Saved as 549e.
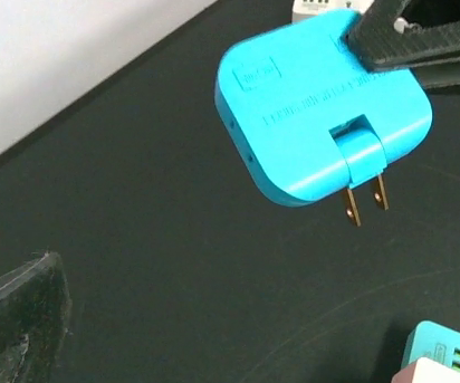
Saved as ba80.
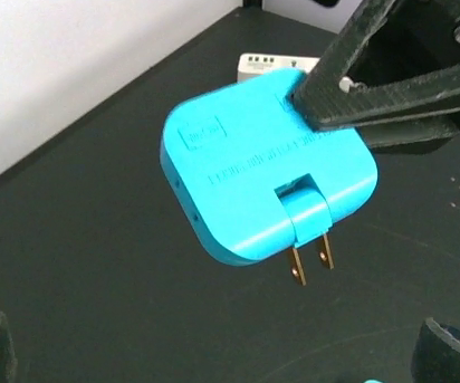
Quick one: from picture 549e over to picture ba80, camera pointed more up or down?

up

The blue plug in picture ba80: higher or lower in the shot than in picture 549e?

lower

